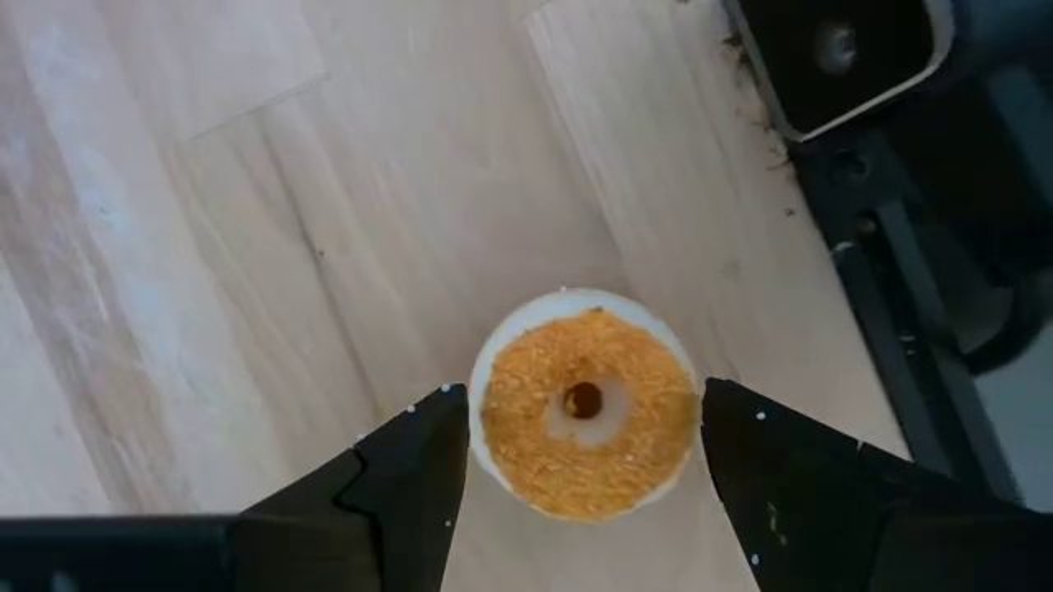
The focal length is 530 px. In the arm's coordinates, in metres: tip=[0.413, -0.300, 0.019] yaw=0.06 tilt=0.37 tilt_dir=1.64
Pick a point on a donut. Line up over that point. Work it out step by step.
Donut: pixel (583, 395)
Going straight down, the gripper lands at: (580, 394)
Offset right in the image ≈ 0.000 m
Offset up in the image ≈ 0.001 m
Image right, in the arm's axes = (cos(yaw), sin(yaw)) = (cos(0.06), sin(0.06)) = (0.998, 0.060)
Image up, in the arm's axes = (-sin(yaw), cos(yaw)) = (-0.060, 0.998)
Move = offset right · image right + offset up · image up = 0.000 · (0.998, 0.060) + 0.001 · (-0.060, 0.998) = (0.000, 0.001) m
New position = tip + move = (0.413, -0.300) + (0.000, 0.001) = (0.413, -0.299) m
Length of the move = √(0.000² + 0.001²) = 0.001 m
Already lined up (within 0.02 m)? 0.001 < 0.02, so yes
